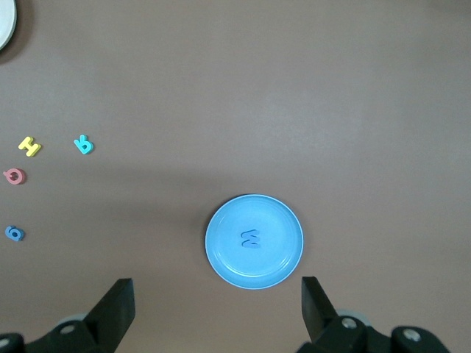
Width of the blue plate at (254, 233) please.
0.196 metres
Need depth of the blue plate at (254, 233) from the camera.
0.588 metres
